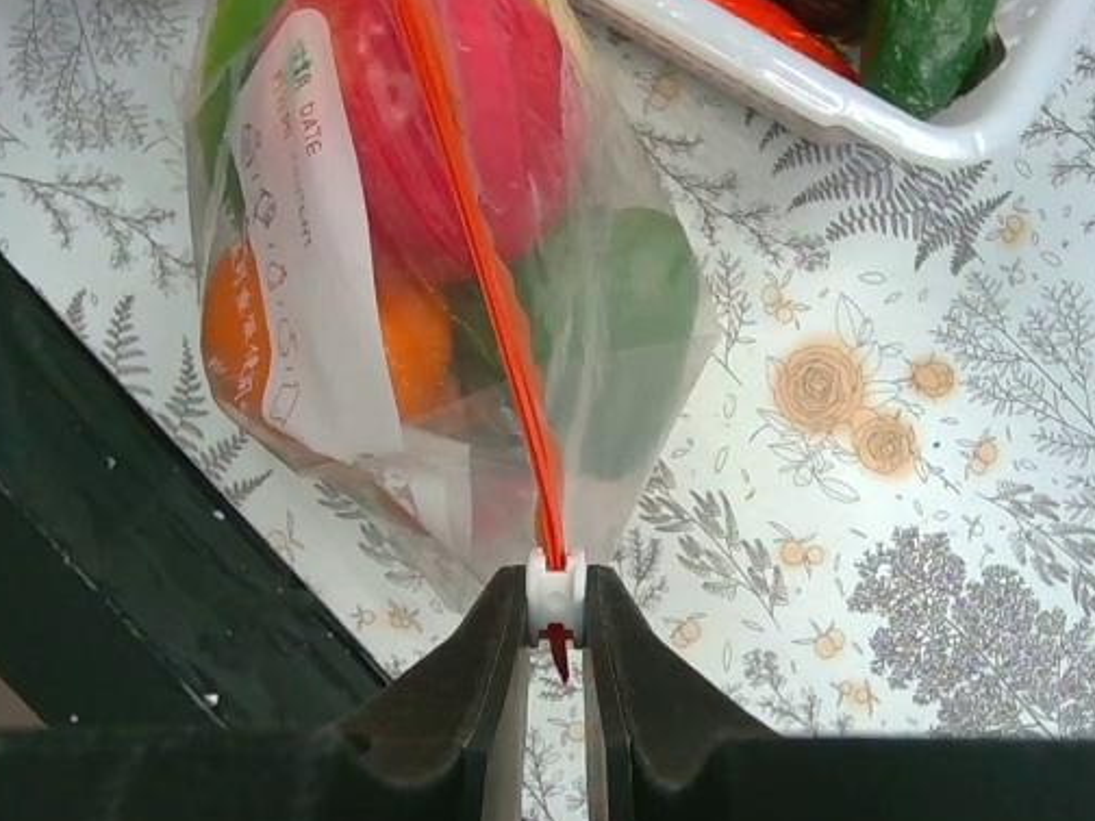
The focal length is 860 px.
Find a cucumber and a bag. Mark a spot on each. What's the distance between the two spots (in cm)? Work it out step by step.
Cucumber: pixel (935, 3), depth ≈ 28.9 cm
Bag: pixel (461, 316), depth ≈ 17.1 cm
Offset across the image ≈ 19.7 cm
Depth offset = 28.9 - 17.1 = 11.8 cm
Distance = √(offset across the image² + depth offset²) = √(19.7² + 11.8²) = 23.0 cm
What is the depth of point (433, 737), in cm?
7.6
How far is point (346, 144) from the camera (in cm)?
17.3
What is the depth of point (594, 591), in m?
0.129
